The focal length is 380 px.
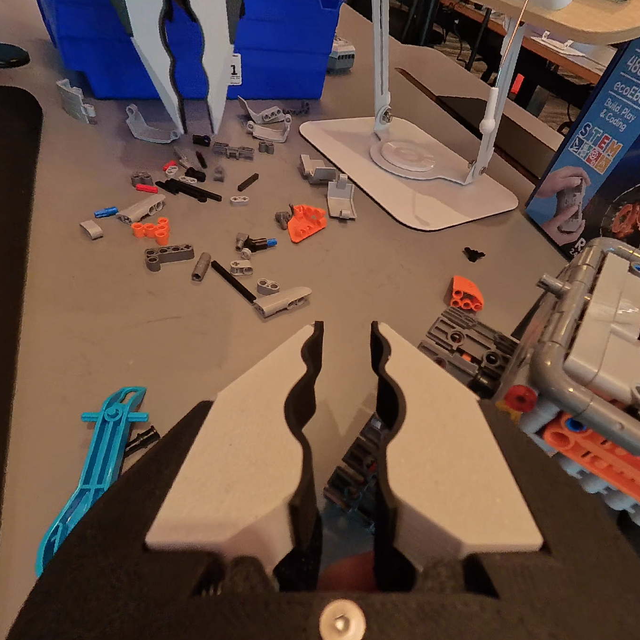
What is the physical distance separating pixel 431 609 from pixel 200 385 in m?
0.185

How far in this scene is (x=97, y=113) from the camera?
420mm

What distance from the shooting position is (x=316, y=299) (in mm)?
273

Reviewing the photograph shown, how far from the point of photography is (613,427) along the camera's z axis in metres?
0.085

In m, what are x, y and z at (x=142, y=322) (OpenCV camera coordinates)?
(-0.106, 0.004, 0.239)

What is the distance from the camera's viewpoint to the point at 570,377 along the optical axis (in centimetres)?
9.8

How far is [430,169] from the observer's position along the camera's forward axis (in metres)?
0.428

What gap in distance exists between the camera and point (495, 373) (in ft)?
0.467

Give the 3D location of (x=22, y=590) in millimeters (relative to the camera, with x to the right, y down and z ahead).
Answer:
(-111, 103, 140)

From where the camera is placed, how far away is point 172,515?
0.214ft

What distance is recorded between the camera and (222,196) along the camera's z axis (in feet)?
1.147

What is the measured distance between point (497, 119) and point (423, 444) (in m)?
0.386

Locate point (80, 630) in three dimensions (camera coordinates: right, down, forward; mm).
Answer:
(-33, 43, 50)

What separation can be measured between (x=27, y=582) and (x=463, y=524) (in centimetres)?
17.1

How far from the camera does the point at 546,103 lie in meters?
2.442
